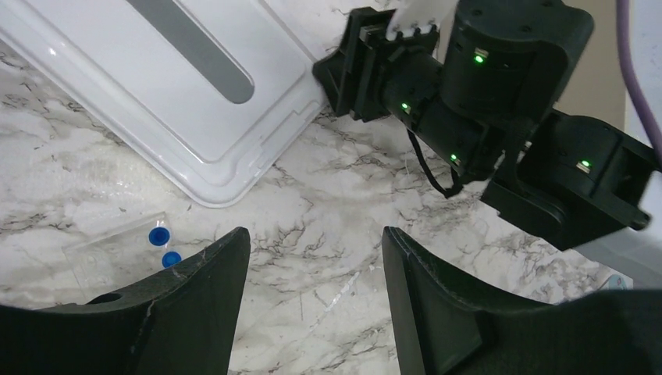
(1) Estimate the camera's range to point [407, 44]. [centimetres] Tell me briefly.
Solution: Point [407, 44] has a depth from the camera of 27.8 cm.
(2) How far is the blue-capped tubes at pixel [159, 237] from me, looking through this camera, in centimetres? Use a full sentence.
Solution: In camera coordinates, the blue-capped tubes at pixel [159, 237] has a depth of 23.6 cm.
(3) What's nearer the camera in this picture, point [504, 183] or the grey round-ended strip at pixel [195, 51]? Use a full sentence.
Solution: Weighing point [504, 183] against the grey round-ended strip at pixel [195, 51] for camera distance, the nearer is point [504, 183].
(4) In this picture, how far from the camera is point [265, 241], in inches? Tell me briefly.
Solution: Measured from the camera, point [265, 241] is 13.9 in away.
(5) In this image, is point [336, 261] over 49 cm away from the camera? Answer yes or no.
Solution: no
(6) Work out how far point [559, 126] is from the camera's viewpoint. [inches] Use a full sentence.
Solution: Seen from the camera, point [559, 126] lies at a depth of 9.0 in.
